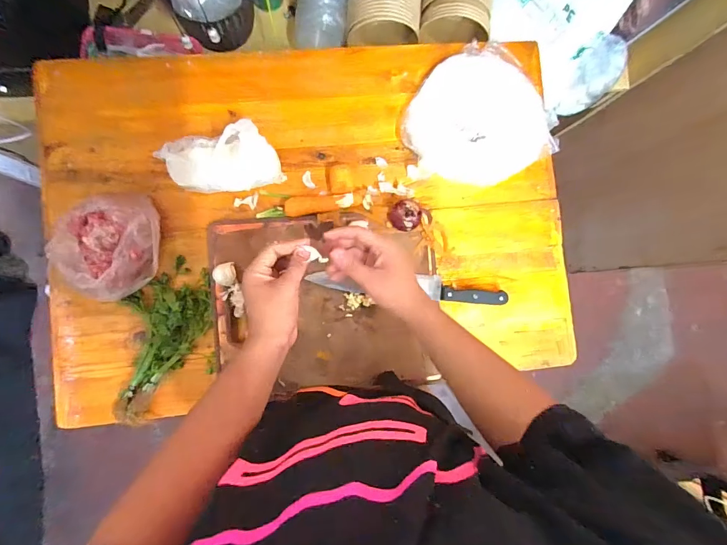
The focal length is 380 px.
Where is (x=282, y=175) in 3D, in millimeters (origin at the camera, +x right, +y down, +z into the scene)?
(-137, -165, 650)

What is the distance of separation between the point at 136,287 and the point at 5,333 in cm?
96.3

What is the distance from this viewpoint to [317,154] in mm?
654

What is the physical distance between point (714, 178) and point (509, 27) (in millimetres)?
643

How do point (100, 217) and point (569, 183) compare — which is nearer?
point (100, 217)

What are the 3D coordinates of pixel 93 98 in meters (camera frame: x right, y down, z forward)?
(-0.439, -0.282, 0.619)

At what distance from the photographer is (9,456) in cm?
115.6

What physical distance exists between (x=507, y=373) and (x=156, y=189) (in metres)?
0.586

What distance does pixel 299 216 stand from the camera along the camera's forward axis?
637 mm

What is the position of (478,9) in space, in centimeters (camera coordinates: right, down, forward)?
(22.5, -51.5, 74.8)

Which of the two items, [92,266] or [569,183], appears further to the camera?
[569,183]

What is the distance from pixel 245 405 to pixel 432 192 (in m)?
0.455

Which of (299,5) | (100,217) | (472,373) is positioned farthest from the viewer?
(299,5)

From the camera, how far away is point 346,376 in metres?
0.649

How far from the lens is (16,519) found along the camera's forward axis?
1.143 meters

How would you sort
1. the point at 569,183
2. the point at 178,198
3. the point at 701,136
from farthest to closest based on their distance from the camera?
the point at 569,183 → the point at 701,136 → the point at 178,198

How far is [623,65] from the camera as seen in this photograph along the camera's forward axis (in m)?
0.827

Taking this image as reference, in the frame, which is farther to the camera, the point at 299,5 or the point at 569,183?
the point at 569,183

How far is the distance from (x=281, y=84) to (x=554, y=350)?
0.675m

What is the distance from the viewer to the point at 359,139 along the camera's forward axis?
68.3 centimetres

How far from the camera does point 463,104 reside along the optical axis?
65.2cm

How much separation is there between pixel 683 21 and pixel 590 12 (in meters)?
0.170

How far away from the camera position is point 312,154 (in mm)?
654
